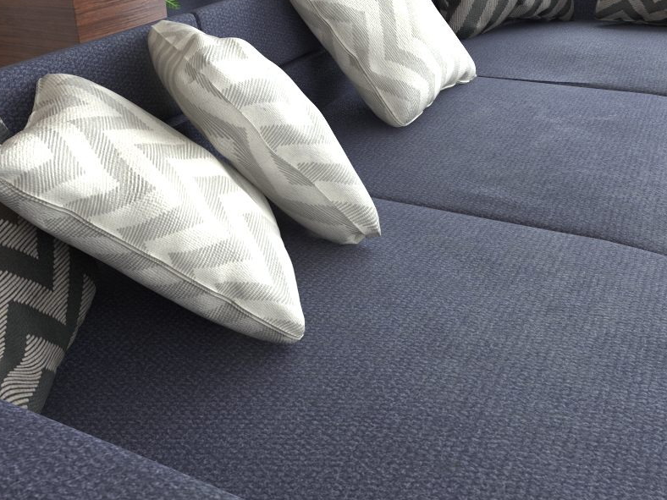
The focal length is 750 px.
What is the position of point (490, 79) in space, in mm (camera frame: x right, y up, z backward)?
(420, 456, -1969)

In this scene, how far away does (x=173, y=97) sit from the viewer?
1.07 metres

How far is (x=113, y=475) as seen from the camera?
0.50 m

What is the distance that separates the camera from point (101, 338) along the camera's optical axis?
964mm

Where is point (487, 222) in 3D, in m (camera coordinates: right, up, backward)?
(0.25, 0.05, -1.24)

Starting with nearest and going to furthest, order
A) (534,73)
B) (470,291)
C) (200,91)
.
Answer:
(200,91) < (470,291) < (534,73)

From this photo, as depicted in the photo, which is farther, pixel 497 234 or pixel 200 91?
pixel 497 234

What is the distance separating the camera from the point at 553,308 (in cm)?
100

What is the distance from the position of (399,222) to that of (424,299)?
0.83 ft

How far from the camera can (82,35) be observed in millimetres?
2361

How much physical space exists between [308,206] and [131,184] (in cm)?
33

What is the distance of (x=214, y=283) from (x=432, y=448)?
29 cm

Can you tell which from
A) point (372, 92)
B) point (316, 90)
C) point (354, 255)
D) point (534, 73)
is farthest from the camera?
point (534, 73)

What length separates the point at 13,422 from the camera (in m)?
0.54

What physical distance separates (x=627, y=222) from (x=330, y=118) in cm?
73

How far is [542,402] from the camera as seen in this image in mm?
832

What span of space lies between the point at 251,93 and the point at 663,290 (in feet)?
2.06

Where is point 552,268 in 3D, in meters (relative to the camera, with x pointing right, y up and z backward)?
(0.32, -0.03, -1.10)

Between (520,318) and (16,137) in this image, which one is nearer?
(16,137)

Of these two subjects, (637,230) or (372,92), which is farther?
(372,92)

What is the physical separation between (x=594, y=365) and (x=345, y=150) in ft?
2.54

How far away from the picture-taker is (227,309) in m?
0.86

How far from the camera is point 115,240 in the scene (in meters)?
0.79
